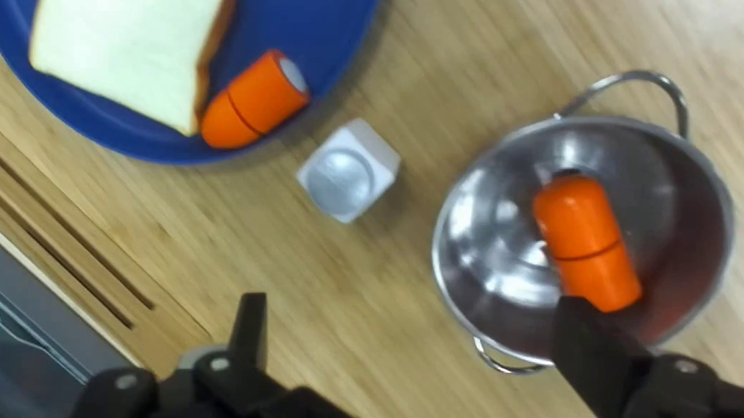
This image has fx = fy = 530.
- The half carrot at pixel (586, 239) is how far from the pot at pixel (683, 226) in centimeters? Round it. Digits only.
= 5
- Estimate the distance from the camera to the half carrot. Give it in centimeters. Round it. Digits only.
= 25
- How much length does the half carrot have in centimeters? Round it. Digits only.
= 7
